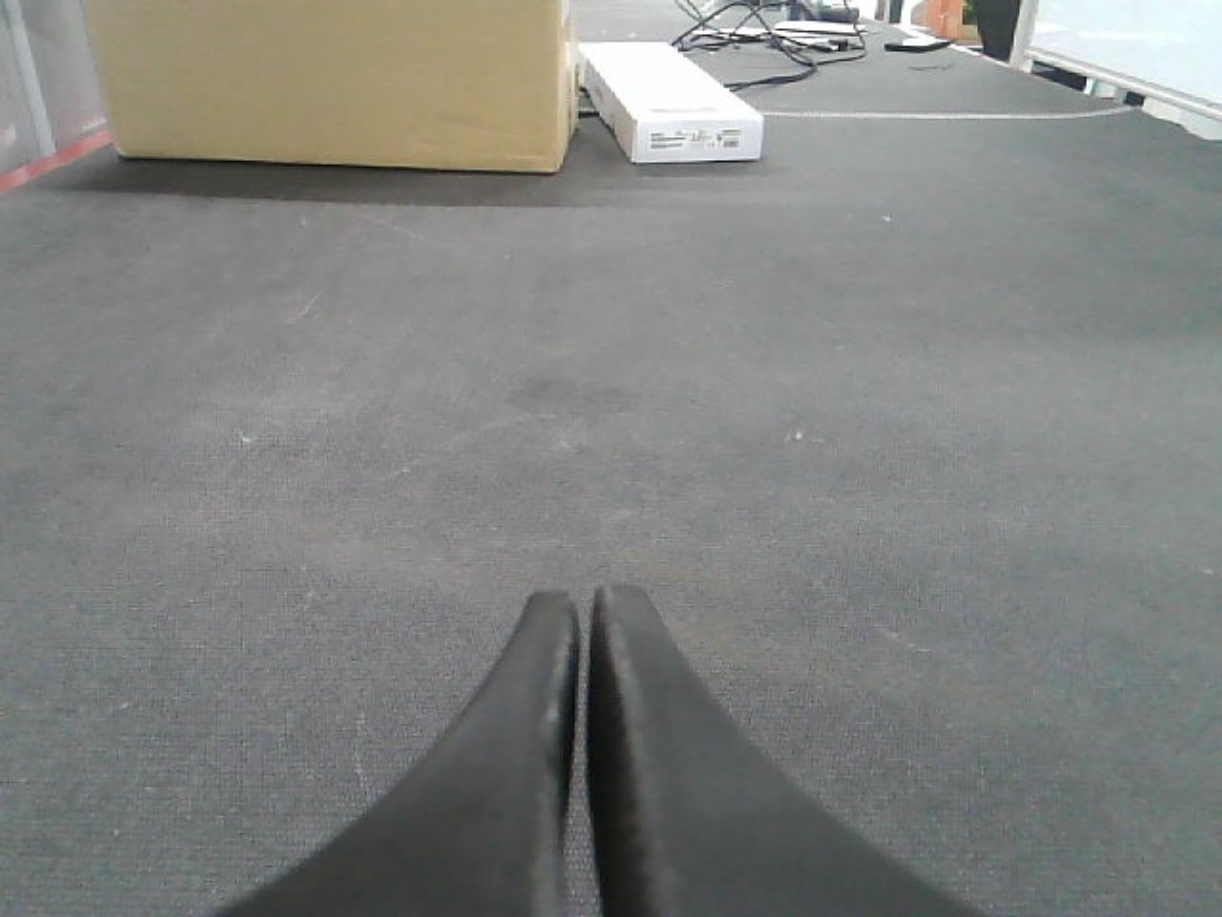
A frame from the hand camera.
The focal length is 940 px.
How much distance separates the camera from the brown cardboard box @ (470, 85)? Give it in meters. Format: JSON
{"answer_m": 0.921}
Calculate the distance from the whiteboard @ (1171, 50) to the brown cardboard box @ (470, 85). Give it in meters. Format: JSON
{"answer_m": 0.983}
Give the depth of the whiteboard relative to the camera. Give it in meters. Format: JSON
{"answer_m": 1.281}
